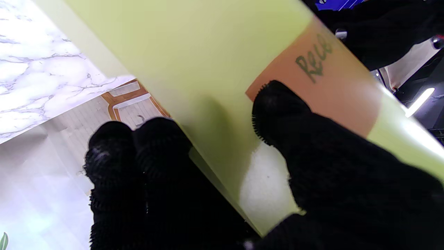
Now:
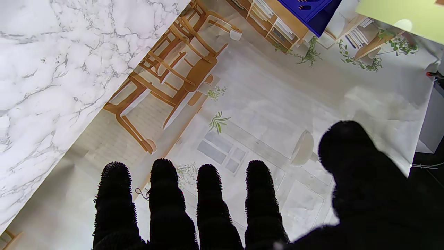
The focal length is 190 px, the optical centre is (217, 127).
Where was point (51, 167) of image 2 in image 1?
[26, 129]
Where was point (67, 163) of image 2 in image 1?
[41, 132]
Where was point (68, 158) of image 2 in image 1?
[44, 127]
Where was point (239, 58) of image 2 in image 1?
hidden
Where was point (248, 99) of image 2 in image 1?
hidden
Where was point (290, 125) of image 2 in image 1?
hidden
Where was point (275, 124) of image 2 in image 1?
hidden
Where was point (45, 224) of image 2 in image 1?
out of view
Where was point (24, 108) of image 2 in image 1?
[45, 64]
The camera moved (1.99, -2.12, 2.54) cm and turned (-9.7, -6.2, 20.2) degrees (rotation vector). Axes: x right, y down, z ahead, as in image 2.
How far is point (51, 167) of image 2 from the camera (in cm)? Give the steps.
In image 1: (26, 129)
Lens distortion: small
With the camera's turn undone = (26, 129) rotated by (9.7, 6.2, -20.2) degrees = (71, 155)
Shift in x = 71 - 51 = 20 px
Pixels from centre = 71 - 217 = -146 px
Depth = (focal length · move right - pixels from centre · move ahead) / shift = (190 · 1.99 - (-146) · 2.54) / 20 = (378.1 - (-370.84)) / 20 = 748.94 / 20 = 37.4 cm
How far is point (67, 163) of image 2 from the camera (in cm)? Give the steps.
In image 1: (41, 132)
Lens distortion: small
With the camera's turn undone = (41, 132) rotated by (9.7, 6.2, -20.2) degrees = (83, 153)
Shift in x = 83 - 67 = 16 px
Pixels from centre = 83 - 217 = -134 px
Depth = (focal length · move right - pixels from centre · move ahead) / shift = (190 · 1.99 - (-134) · 2.54) / 16 = (378.1 - (-340.36)) / 16 = 718.46 / 16 = 44.9 cm
